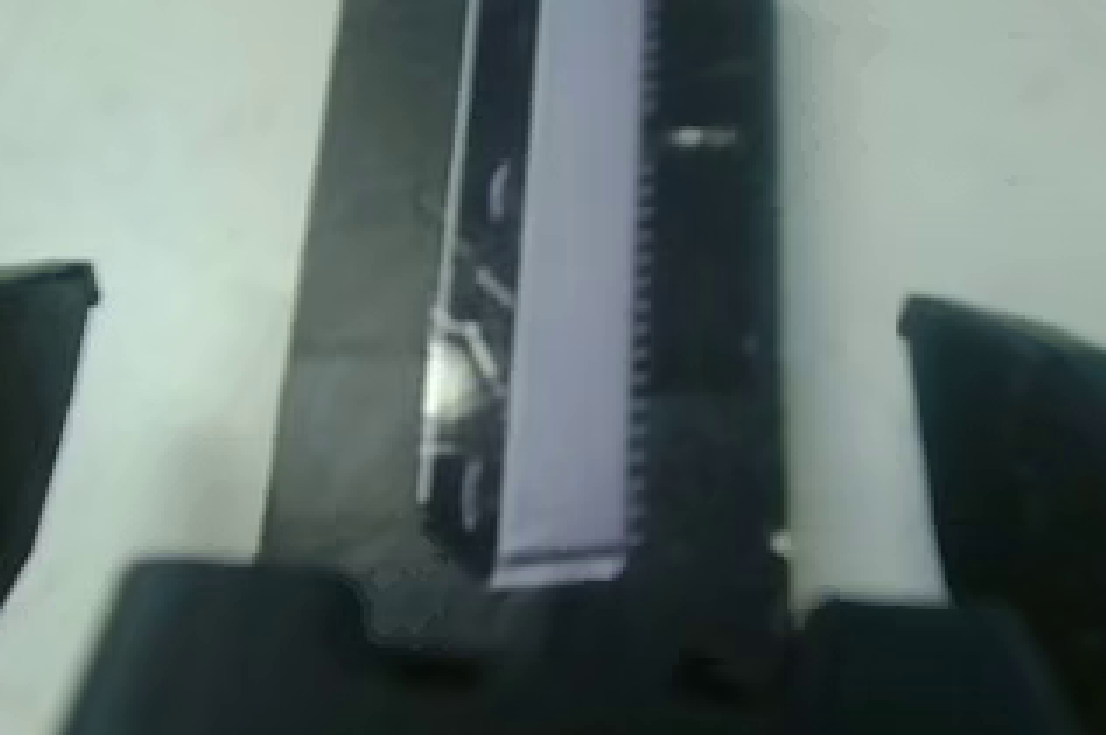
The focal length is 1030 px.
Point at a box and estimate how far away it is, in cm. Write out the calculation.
Position in the image: (526, 446)
Endpoints: (306, 244), (775, 256)
Size in the image = sqrt((775 - 306)**2 + (256 - 244)**2) = 469 px
Real size ~ 5.4 cm
Depth = focal length * real size / size in the image = 1030 * 5.4 / 469 = 11.9 cm
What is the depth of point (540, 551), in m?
0.106
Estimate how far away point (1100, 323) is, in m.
0.140
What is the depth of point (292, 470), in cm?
11.2
